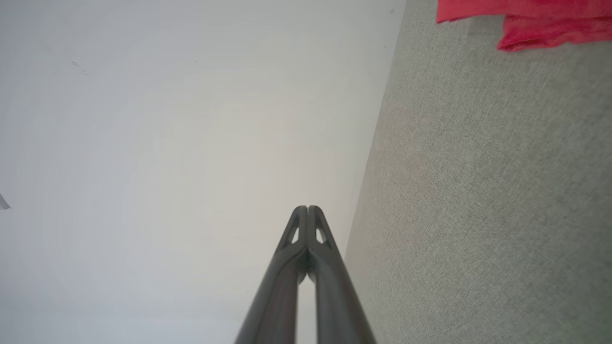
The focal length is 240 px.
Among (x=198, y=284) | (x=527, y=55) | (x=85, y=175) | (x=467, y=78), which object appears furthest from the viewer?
(x=198, y=284)

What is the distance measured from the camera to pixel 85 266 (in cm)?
77.2

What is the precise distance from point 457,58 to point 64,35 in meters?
0.711

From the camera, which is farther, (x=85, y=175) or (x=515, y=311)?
(x=85, y=175)

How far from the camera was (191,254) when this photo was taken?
777mm

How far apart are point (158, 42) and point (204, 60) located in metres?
0.096

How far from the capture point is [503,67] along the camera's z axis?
14.5 centimetres

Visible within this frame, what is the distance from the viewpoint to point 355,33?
503mm

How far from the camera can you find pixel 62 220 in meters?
0.680

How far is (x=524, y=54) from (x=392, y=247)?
9.07 inches

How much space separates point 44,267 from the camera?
734 mm

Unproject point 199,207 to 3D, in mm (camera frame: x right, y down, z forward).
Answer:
(-311, 110, 693)

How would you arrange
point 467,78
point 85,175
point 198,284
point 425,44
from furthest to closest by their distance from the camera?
point 198,284 → point 85,175 → point 425,44 → point 467,78

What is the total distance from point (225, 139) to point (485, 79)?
55.3 cm

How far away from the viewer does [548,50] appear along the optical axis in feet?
0.385

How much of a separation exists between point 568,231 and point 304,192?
604 millimetres

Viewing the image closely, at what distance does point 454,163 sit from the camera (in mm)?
186

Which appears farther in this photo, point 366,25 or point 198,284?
point 198,284

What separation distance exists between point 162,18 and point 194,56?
88 mm

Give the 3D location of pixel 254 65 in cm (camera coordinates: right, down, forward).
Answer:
(-11.5, -23.5, 52.9)

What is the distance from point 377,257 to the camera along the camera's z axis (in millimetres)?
338

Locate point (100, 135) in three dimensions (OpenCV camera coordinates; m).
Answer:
(-0.507, -0.085, 0.571)
